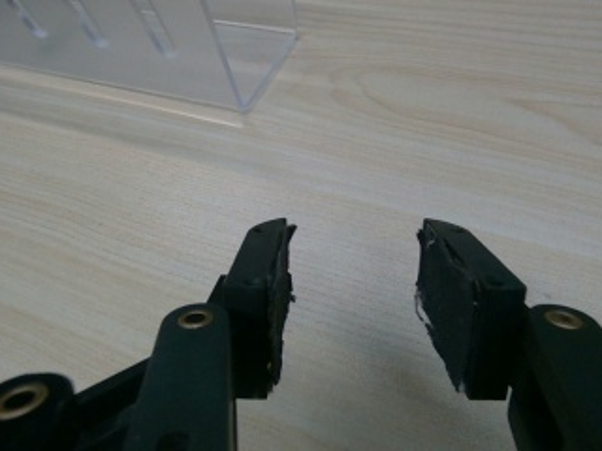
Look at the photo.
Measured in 3D, the distance from the spot at 153,81 to the spot at 123,348 is 4.9 inches.
Of the spot at 253,410 and the spot at 138,168, the one farther from the camera is the spot at 138,168.
Comparing how far the spot at 350,194 and the spot at 153,81 are from the camera, the nearer is the spot at 350,194.
